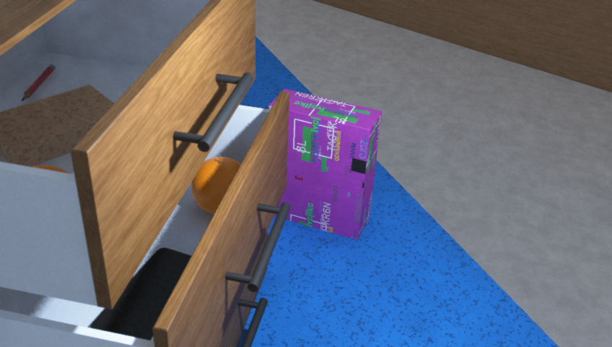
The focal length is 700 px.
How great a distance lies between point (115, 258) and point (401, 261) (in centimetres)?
62.5

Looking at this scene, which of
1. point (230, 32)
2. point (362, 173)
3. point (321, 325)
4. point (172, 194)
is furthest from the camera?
point (362, 173)

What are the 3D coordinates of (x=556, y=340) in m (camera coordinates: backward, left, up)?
(-2.098, -0.749, -0.499)

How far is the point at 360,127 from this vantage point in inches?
39.44

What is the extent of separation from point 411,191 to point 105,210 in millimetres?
2262

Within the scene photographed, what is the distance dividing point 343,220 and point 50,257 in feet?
2.067

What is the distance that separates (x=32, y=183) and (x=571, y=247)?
2.281 meters

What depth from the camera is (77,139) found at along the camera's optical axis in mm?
709

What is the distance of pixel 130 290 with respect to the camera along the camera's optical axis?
76.0 cm

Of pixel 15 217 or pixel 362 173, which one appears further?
pixel 362 173

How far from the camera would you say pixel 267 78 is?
1.558 meters

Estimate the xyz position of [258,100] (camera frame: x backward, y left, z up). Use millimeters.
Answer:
(-1472, 101, 152)

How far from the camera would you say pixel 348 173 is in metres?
1.052

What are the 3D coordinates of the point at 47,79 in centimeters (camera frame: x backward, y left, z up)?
(-83.6, 30.8, 11.1)

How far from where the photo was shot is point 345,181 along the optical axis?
106.2cm

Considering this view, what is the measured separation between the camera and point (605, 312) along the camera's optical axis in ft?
7.229

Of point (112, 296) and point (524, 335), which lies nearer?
point (112, 296)

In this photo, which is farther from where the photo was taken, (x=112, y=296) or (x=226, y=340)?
(x=226, y=340)

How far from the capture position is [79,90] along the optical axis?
2.522 feet

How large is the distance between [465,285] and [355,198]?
0.207 metres

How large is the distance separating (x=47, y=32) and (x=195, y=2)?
0.208m

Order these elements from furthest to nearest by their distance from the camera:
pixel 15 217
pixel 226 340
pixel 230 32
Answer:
pixel 226 340, pixel 230 32, pixel 15 217

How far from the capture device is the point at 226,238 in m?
0.675
